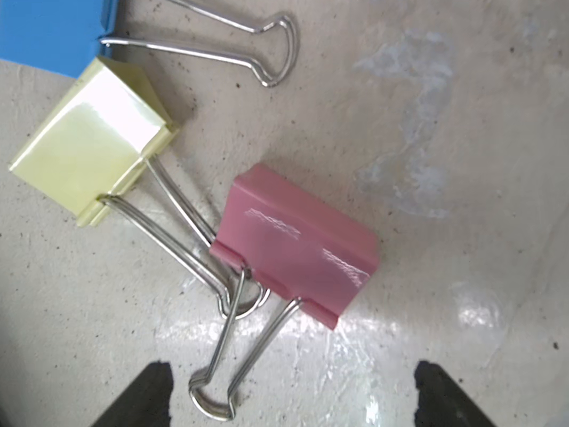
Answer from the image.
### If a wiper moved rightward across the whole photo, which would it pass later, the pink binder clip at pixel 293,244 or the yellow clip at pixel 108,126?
the pink binder clip

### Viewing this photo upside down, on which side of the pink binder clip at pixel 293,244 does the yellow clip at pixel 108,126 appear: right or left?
right

